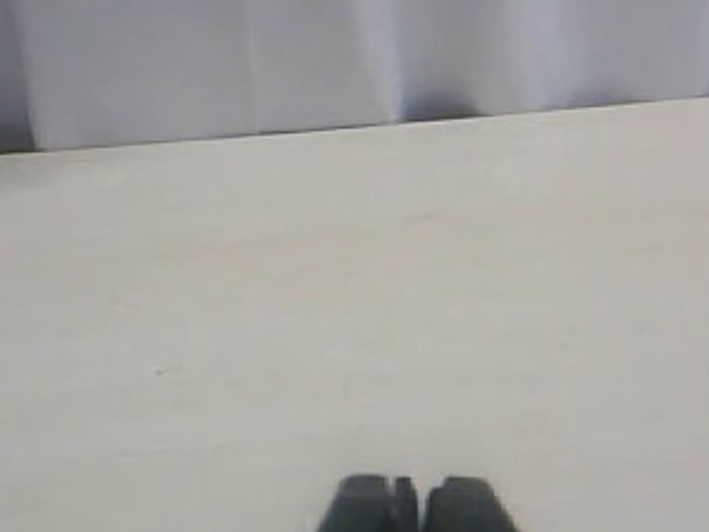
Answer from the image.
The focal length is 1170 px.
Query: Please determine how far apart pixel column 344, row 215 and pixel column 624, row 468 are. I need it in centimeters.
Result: 24.3
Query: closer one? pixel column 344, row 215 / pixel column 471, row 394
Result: pixel column 471, row 394
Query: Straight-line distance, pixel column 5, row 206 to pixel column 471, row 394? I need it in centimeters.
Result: 32.6
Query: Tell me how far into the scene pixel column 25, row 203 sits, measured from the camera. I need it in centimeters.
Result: 67.4
